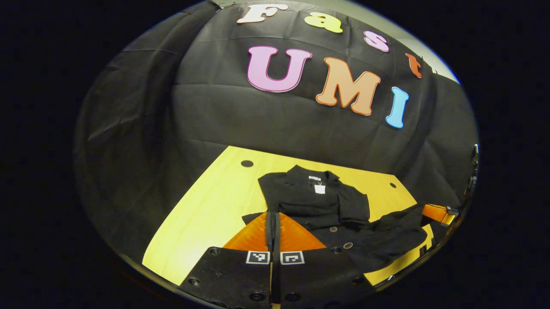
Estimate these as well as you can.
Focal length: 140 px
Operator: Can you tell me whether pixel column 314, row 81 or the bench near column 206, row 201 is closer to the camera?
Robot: bench near column 206, row 201
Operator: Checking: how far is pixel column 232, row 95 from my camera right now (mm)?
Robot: 592
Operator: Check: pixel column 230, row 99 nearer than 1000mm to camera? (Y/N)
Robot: Y.
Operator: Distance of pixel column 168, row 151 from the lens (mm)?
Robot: 608
